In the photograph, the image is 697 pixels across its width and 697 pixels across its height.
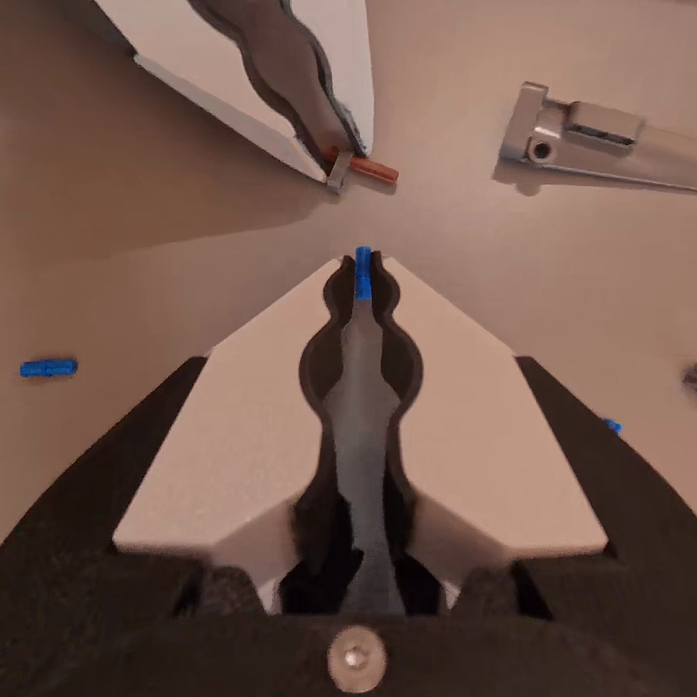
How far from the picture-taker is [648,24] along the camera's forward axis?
0.528ft

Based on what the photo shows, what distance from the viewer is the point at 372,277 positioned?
13.3 cm

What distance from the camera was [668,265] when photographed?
151mm

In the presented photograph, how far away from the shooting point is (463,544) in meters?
0.069

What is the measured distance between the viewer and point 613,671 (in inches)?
2.00

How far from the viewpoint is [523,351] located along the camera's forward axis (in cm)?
15.3

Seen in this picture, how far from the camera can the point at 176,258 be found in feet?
0.559

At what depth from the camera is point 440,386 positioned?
8.8 cm

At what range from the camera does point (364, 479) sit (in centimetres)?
15.4
